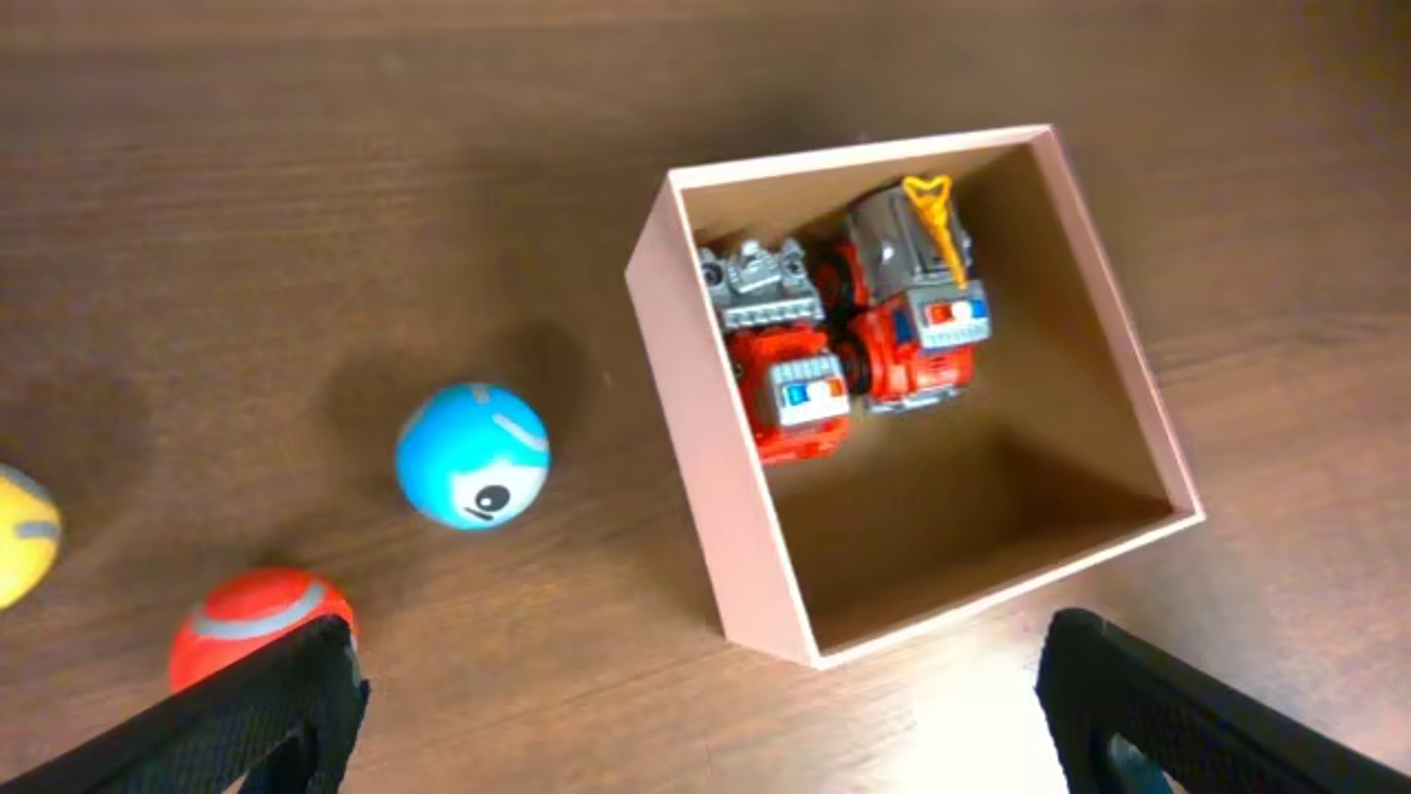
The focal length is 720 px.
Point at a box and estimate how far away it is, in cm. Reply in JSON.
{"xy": [997, 488], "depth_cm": 38.5}
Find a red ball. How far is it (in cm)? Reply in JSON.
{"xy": [272, 598], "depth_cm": 24.7}
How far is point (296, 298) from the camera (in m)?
0.320
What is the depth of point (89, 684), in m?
0.269
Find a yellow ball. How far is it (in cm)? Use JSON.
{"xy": [40, 530], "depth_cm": 24.8}
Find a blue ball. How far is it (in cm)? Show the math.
Position in the image: (472, 448)
Edge pixels: (420, 511), (526, 405)
Apparent span = sqrt((526 - 420)^2 + (511 - 405)^2) = 150 px
True span ≈ 5.7 cm
Distance from the camera = focal length * true span / apparent span = 720 * 5.7 / 150 = 27.4 cm
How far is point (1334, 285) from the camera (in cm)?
50.0
